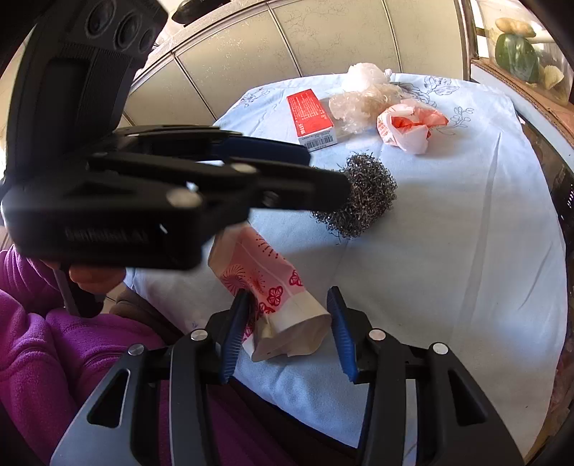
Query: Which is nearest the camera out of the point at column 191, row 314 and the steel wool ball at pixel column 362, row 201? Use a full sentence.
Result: Of the steel wool ball at pixel column 362, row 201 and the point at column 191, row 314, the one nearer the lens is the steel wool ball at pixel column 362, row 201.
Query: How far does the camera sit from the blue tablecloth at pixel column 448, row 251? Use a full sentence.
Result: The blue tablecloth at pixel column 448, row 251 appears at a camera distance of 4.7 inches.
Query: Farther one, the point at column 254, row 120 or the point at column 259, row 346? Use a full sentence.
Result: Comparing the point at column 259, row 346 and the point at column 254, row 120, the more distant object is the point at column 254, row 120.
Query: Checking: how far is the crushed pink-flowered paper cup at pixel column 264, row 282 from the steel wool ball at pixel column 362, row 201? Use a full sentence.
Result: The vector from the crushed pink-flowered paper cup at pixel column 264, row 282 to the steel wool ball at pixel column 362, row 201 has a length of 3.1 inches.
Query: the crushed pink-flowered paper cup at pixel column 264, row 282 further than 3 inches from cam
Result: Yep
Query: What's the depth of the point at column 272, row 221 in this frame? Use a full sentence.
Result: The camera depth at the point at column 272, row 221 is 7.6 inches.
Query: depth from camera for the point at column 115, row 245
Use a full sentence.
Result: Looking through the camera, the point at column 115, row 245 is about 1.6 inches away.
